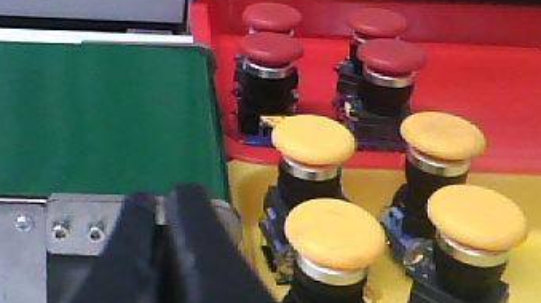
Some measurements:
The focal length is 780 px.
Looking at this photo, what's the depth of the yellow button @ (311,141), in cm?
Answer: About 36.1 centimetres.
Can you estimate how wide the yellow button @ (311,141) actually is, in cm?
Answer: 3.7 centimetres or so.
